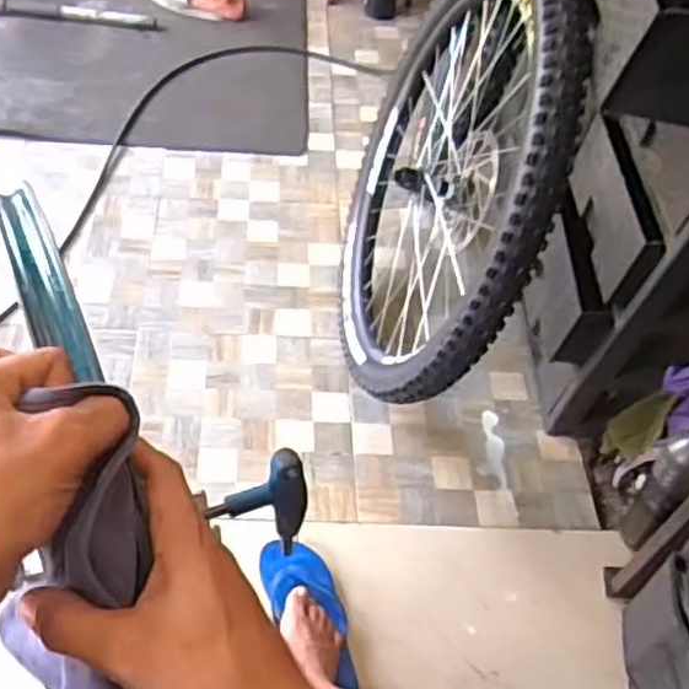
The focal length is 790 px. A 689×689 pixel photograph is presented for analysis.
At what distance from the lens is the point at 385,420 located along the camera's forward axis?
1406mm

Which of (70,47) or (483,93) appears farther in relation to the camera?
(70,47)

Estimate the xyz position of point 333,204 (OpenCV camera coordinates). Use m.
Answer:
(-0.027, -0.305, 1.769)

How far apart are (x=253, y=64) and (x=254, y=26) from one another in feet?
0.59

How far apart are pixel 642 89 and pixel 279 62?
4.543ft

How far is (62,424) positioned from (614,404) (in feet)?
3.87

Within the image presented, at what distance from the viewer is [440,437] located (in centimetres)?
137.5

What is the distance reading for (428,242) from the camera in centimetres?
133.6

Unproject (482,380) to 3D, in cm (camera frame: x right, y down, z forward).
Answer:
(24.2, 6.5, 142.6)

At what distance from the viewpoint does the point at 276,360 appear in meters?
1.47

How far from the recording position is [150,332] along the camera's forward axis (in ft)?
4.77

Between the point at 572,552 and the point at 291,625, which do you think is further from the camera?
the point at 572,552

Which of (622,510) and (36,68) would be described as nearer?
(622,510)

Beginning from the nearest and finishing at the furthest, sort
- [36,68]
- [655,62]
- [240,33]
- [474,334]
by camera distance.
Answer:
[655,62], [474,334], [36,68], [240,33]

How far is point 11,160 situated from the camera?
1.74 meters

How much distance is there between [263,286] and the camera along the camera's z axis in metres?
1.59

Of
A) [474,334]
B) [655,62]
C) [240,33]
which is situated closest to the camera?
[655,62]

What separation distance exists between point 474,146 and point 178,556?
1057mm

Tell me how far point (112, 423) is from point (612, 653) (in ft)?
3.34

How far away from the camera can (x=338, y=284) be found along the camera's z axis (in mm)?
1586

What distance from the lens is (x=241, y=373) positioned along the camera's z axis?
56.71 inches

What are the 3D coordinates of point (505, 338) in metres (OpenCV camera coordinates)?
(0.297, -0.009, 1.509)

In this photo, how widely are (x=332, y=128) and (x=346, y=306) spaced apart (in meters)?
0.65
